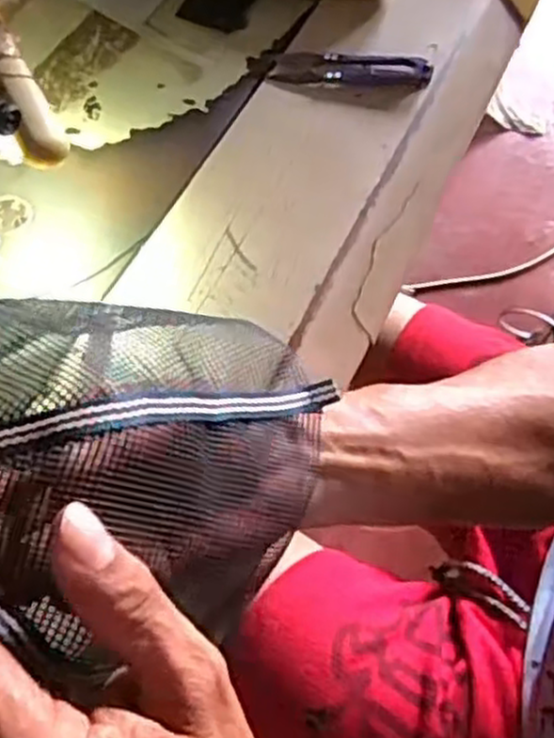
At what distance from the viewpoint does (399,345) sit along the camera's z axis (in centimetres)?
55.6

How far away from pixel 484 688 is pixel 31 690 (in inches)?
12.87

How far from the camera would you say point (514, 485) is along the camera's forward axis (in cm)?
36.3

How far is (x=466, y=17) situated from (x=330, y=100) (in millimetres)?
126

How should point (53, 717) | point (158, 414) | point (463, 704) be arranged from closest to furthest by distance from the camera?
point (53, 717), point (158, 414), point (463, 704)

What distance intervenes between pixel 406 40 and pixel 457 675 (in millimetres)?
376

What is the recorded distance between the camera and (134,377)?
29.9 cm

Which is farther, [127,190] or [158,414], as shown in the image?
[127,190]

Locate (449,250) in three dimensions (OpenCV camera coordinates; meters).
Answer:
(0.297, -0.209, 1.281)

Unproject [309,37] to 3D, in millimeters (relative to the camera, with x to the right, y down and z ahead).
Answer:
(21, -209, 443)

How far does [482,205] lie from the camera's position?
1321 millimetres

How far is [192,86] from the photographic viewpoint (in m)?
0.432

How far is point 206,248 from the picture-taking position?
0.393 m

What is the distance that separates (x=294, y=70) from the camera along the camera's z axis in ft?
1.441

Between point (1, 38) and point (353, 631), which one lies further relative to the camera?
point (353, 631)

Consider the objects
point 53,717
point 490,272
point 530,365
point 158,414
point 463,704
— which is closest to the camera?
point 53,717

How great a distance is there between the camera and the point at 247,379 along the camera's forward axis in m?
0.315

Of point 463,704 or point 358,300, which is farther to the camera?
point 463,704

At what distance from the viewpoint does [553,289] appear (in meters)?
1.295

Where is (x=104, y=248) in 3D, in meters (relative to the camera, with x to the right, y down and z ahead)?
(-0.090, -0.065, 0.392)

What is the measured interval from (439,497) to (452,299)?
0.944 m

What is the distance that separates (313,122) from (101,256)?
0.488 feet

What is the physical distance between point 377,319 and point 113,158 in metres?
0.172
